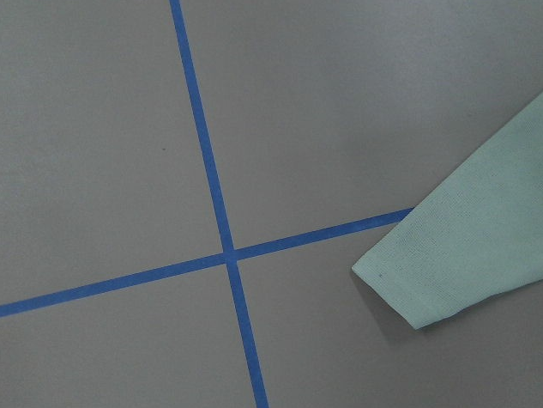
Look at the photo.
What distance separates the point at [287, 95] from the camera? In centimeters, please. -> 39 cm
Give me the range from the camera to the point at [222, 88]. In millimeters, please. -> 387 mm
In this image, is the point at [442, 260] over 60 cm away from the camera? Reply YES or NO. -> NO
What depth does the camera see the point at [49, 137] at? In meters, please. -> 0.37 m
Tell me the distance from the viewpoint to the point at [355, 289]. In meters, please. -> 0.35 m
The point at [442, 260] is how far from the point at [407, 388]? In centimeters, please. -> 11 cm
